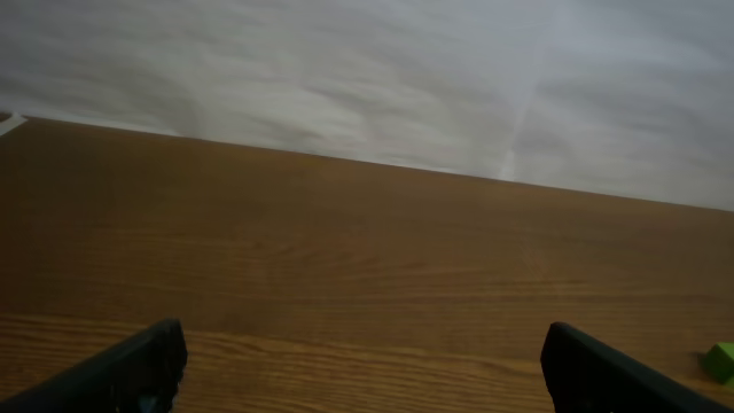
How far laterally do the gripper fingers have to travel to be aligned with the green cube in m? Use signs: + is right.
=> 0.309
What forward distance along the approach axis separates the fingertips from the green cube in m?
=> 0.185
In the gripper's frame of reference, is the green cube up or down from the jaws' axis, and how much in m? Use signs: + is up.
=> -0.205
